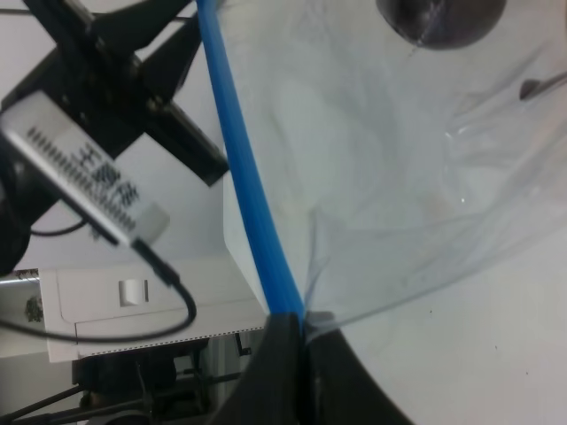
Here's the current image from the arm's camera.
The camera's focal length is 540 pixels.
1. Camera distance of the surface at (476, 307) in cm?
28.3 centimetres
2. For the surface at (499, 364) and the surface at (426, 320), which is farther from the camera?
the surface at (426, 320)
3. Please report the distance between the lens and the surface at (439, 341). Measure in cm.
31.3 centimetres
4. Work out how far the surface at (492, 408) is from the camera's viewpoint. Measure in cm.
27.9 centimetres
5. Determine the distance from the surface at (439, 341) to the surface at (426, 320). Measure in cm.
1.5 centimetres
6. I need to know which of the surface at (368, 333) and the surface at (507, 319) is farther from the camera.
the surface at (368, 333)
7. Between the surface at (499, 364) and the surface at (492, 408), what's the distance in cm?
2.6 centimetres
